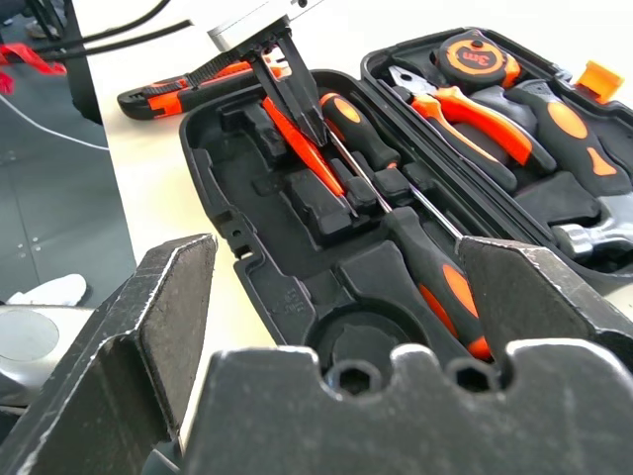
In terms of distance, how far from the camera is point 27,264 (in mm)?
1149

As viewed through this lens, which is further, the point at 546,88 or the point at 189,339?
the point at 546,88

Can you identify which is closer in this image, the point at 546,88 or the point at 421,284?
the point at 421,284

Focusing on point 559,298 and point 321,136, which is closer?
point 559,298

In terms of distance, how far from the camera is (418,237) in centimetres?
20.9

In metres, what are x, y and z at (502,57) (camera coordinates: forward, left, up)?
(0.300, -0.148, 0.140)

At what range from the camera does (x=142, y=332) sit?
0.060 m

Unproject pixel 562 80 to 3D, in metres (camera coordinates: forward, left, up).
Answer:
(0.281, -0.181, 0.114)

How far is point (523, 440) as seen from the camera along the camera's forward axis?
4.3 centimetres

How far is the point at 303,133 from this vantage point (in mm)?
252

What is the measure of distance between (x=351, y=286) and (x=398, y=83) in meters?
0.176

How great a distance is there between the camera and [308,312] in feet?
0.612

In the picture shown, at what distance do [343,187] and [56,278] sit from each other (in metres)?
1.178

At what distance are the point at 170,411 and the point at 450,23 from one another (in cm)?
39.9

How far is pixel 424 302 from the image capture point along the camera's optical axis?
0.189 metres

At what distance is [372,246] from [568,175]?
129mm

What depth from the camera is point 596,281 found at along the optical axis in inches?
7.20

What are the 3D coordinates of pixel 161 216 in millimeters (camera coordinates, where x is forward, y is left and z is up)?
(250, 95, 14)

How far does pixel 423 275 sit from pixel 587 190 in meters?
0.116

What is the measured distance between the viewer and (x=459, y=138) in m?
0.249

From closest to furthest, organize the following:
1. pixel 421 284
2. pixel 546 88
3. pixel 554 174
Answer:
pixel 421 284
pixel 554 174
pixel 546 88

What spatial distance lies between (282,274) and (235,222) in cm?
4.0

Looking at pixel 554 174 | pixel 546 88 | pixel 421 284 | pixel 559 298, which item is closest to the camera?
pixel 559 298
